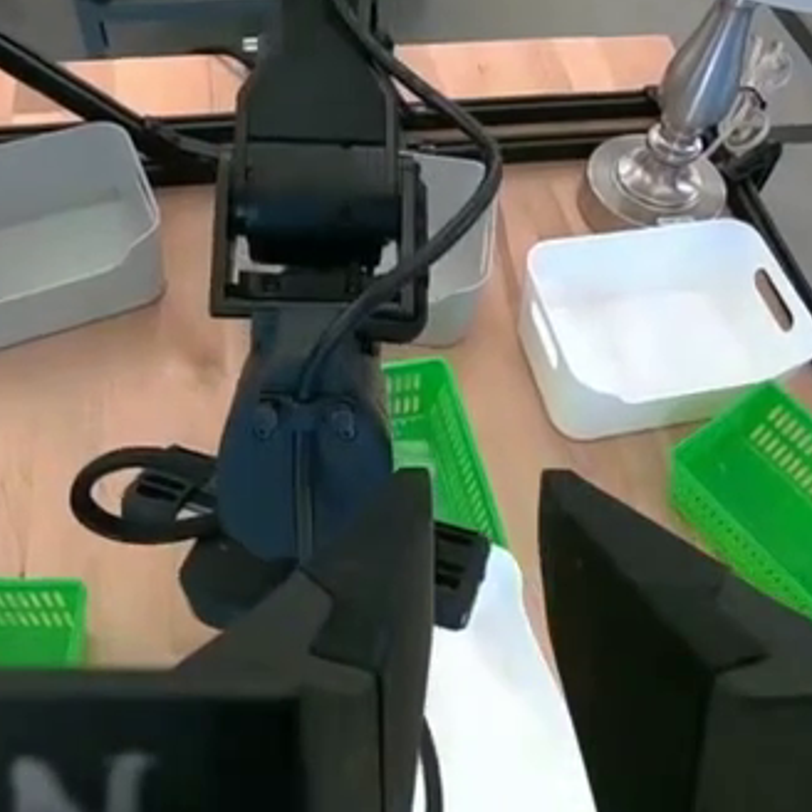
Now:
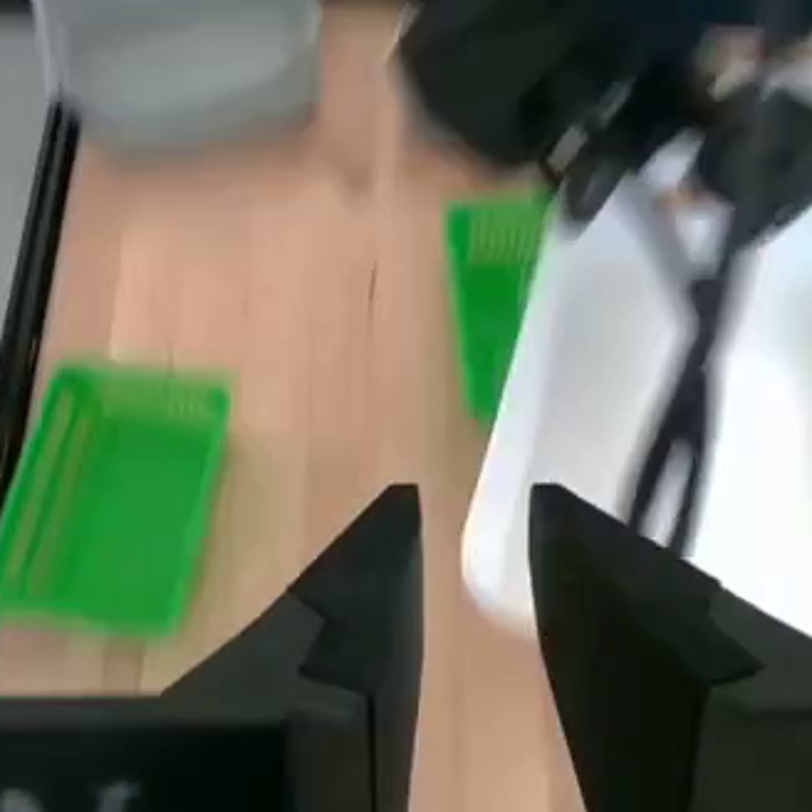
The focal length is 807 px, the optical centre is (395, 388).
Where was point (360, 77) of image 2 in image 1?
[204, 261]
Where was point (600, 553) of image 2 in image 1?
on the gripper
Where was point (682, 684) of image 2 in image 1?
on the gripper
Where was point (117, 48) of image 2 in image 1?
out of view
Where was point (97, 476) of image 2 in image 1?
out of view
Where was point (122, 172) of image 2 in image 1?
out of view
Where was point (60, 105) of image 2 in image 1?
out of view
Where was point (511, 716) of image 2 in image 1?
out of view
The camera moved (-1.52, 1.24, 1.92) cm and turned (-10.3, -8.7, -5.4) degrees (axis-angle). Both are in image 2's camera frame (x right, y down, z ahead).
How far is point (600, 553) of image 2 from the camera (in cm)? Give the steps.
Match in image 1: it moves with the camera, so can't triangulate
Estimated depth ≈ 8.3 cm
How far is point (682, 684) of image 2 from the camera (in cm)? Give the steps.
Match in image 1: it moves with the camera, so can't triangulate
Estimated depth ≈ 6.3 cm
